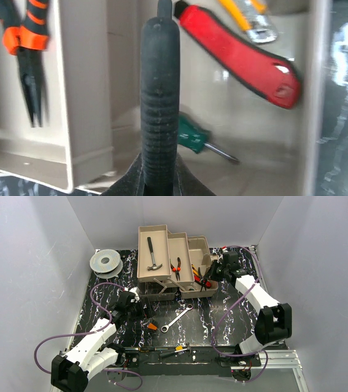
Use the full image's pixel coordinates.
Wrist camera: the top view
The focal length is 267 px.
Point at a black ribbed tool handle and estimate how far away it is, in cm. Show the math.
Location: (159, 89)
Opposite edges: (140, 114), (179, 114)
Span in the image = 179 − 140 = 39 px
Physical span ≈ 1.2 cm
Depth = focal length × physical span ÷ span in the image = 267 × 1.2 ÷ 39 = 8.2 cm
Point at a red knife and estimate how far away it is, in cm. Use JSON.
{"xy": [245, 52], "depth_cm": 24.5}
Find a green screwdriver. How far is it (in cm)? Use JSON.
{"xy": [196, 137], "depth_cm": 27.8}
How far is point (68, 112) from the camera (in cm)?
17.1
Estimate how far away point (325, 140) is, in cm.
24.2
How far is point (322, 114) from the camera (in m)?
0.241
